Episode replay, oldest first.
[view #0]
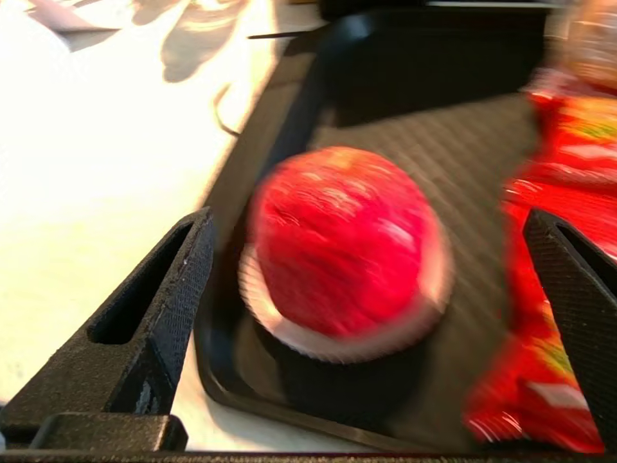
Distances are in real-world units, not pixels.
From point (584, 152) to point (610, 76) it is 0.061 m.
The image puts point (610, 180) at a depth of 0.189 m.
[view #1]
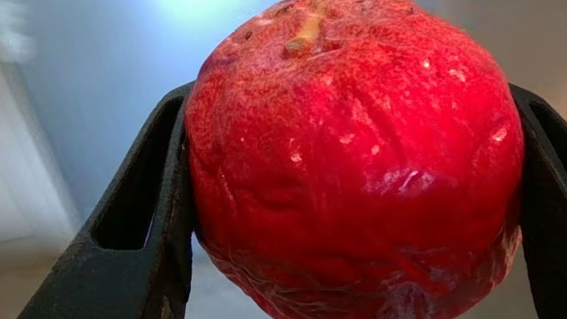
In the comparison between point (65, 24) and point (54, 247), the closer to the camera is point (65, 24).
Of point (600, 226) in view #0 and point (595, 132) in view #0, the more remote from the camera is point (595, 132) in view #0.
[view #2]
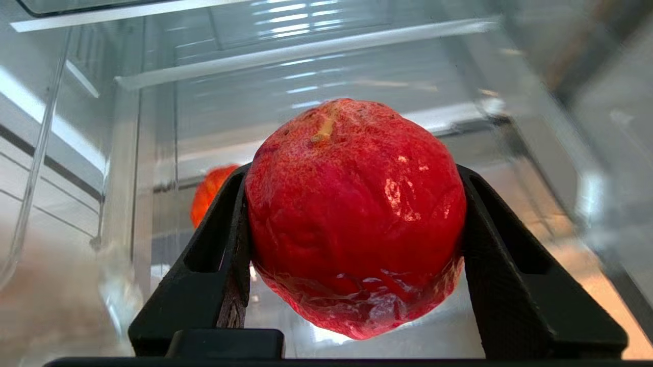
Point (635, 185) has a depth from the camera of 0.283 m.
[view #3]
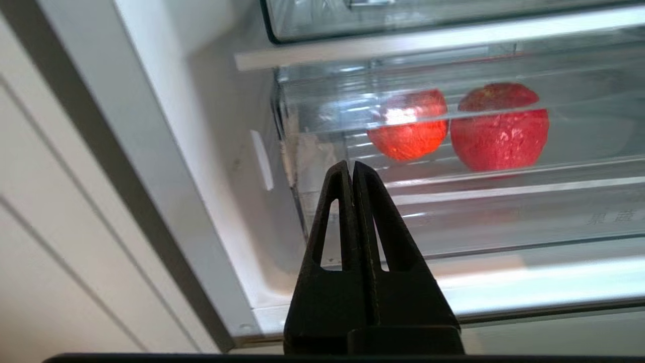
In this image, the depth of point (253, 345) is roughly 0.264 m.
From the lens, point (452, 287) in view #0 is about 0.218 m away.
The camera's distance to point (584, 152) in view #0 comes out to 0.203 m.
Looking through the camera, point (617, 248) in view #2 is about 0.310 m away.
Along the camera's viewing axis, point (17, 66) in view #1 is 0.647 m out.
